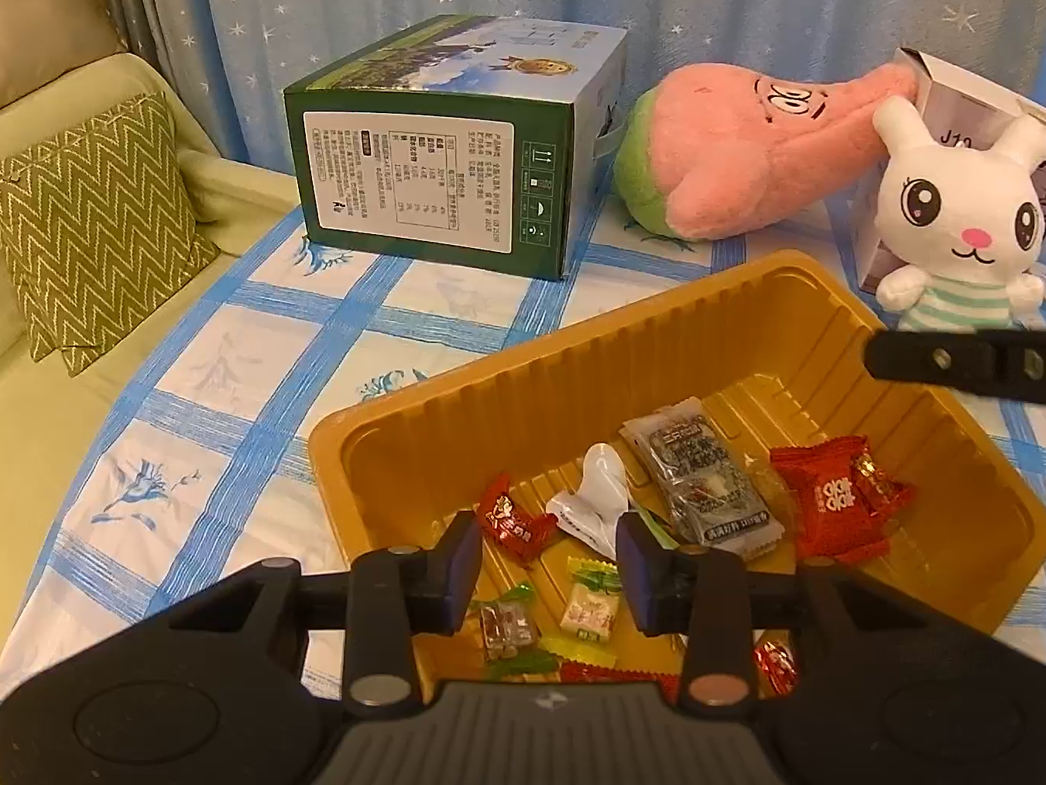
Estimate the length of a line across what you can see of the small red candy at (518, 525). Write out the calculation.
Real size ~ 3.8 cm
Edge pixels: (483, 495), (546, 548)
Size in pixels = sqrt((546 - 483)**2 + (548 - 495)**2) = 82 px
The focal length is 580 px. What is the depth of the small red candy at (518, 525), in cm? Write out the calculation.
Distance = focal length * real size / size in pixels = 580 * 3.8 / 82 = 26.9 cm
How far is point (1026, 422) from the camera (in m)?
0.32
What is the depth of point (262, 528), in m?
0.26
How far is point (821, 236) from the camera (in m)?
0.46
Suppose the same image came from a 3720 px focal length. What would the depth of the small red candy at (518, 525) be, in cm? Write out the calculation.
Distance = focal length * real size / size in pixels = 3720 * 3.8 / 82 = 172.4 cm
